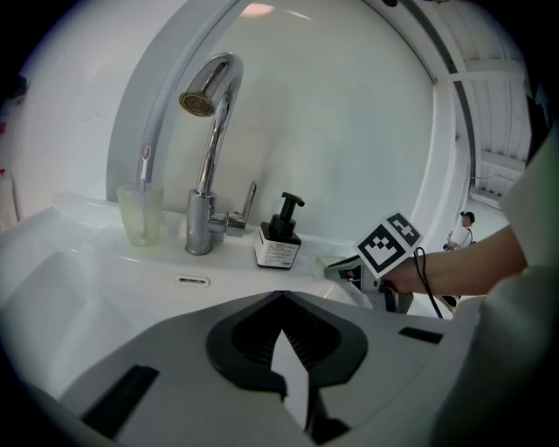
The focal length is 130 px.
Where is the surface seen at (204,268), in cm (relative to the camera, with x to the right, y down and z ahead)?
(-12.1, 7.3, 19.1)

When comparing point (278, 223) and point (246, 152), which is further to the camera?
point (246, 152)

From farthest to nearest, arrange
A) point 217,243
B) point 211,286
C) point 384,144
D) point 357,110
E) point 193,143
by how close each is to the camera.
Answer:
point 384,144, point 357,110, point 193,143, point 217,243, point 211,286

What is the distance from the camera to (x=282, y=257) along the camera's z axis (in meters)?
0.231

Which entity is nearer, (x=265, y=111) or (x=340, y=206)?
(x=265, y=111)

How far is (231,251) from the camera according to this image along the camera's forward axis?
9.74 inches

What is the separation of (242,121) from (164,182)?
0.296m

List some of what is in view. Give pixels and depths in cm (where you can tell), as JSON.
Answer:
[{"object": "chrome faucet", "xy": [215, 135], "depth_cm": 15.3}, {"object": "dish", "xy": [328, 259], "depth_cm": 35.7}, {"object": "toothbrush", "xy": [146, 154]}]

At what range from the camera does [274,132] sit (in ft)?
1.180

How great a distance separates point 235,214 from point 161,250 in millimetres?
148

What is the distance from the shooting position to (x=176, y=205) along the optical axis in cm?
34.6

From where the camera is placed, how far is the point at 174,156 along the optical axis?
300 millimetres

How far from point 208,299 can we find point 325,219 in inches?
19.00

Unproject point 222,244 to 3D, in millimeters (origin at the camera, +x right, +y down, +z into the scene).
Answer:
(-116, 43, 254)

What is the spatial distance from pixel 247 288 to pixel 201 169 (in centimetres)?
21.1

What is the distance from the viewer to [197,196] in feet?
0.591

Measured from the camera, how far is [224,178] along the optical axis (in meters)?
0.368

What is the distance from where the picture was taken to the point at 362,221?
23.79 inches
